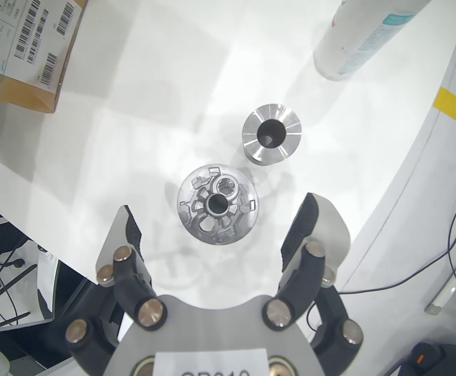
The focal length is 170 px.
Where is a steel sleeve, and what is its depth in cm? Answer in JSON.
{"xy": [285, 142], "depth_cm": 10.7}
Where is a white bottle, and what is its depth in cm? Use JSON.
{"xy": [356, 39], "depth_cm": 9.1}
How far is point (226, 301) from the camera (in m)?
0.180
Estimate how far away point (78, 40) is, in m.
0.174
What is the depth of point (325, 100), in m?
0.142
